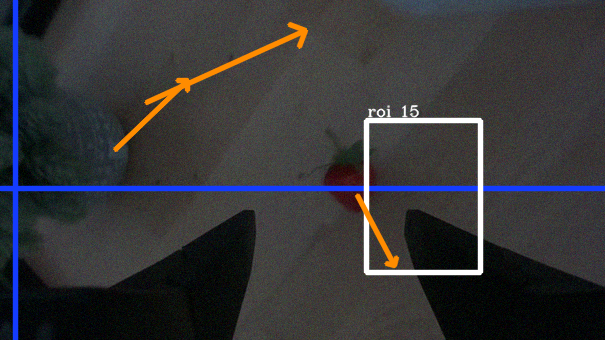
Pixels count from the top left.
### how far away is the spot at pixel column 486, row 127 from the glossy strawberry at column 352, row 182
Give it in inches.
Roughly 3.5 inches.

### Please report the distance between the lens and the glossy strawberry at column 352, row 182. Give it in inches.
Roughly 7.0 inches.

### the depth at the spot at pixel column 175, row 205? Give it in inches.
Roughly 9.4 inches.

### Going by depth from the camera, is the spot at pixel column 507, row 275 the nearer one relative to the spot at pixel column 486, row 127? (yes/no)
Yes.

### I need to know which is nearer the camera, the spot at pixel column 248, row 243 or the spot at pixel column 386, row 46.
The spot at pixel column 248, row 243.

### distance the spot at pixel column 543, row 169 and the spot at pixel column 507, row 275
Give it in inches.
Roughly 6.0 inches.

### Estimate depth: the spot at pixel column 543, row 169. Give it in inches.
Roughly 6.9 inches.

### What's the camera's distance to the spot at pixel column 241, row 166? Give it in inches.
Roughly 8.8 inches.

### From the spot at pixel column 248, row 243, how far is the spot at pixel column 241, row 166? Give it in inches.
Roughly 5.3 inches.

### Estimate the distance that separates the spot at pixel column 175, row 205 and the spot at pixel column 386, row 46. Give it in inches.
Roughly 7.6 inches.

